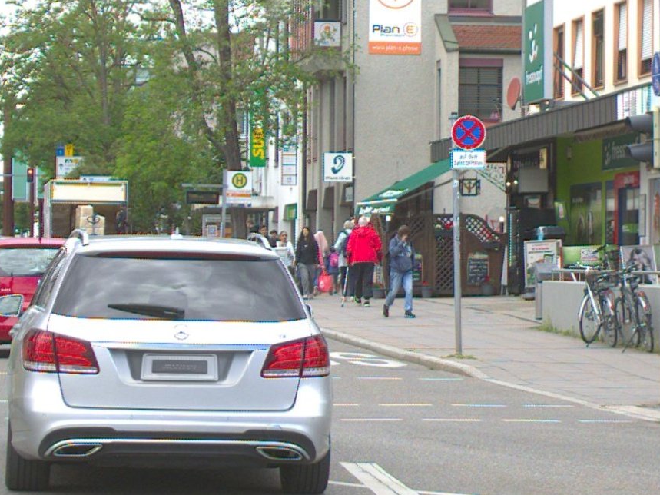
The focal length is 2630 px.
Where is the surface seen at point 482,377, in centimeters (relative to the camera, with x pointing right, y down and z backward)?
(161, 135, -2775)

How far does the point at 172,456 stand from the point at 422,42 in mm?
61918

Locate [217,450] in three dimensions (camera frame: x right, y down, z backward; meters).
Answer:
(-0.59, 1.05, -13.65)

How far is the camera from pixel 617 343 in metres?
33.9

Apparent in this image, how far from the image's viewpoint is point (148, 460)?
545 inches

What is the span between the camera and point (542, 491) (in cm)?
1508

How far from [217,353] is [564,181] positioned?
4613 centimetres

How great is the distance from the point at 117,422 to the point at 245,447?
2.21ft

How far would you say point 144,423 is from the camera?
1356 centimetres

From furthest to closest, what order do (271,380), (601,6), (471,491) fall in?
(601,6)
(471,491)
(271,380)

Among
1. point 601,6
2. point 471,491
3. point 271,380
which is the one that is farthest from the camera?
point 601,6

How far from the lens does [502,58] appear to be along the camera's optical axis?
74090 millimetres

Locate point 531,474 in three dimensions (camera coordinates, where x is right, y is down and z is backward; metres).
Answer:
(1.25, 1.40, -16.36)

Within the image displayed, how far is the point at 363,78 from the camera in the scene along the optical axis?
79.0m

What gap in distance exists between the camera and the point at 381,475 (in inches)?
631

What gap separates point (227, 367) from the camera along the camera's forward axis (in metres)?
13.8

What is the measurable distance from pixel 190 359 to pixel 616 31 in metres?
44.4

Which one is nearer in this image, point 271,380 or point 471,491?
point 271,380

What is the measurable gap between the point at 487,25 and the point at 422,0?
2054 mm

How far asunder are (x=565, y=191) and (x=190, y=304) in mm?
49641

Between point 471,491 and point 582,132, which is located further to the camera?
point 582,132

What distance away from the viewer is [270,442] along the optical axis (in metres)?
13.7

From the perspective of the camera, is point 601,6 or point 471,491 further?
point 601,6
